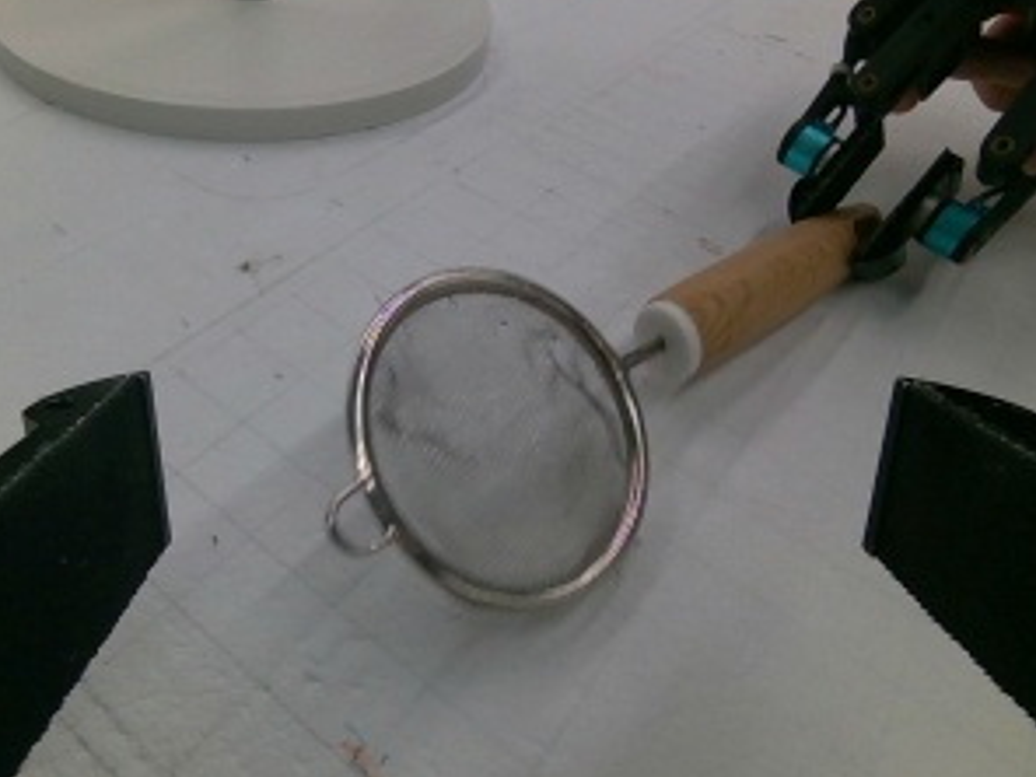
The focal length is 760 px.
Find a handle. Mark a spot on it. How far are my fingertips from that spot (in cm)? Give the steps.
Where the fingertips would meet: at (506, 418), depth ≈ 11.4 cm
Handle: at (715, 313), depth ≈ 19.4 cm
Ahead = object depth − fingertip depth = 19.4 − 11.4 = 8.0 cm
Right of the fingertips ≈ 6.0 cm
Down from the fingertips ≈ -2.1 cm
Distance = √(ahead² + right² + down²) = √(8.0² + 6.0² + (-2.1)²) = 10.2 cm
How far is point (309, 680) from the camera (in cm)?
14.0
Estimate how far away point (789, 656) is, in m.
0.154
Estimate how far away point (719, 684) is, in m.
0.148
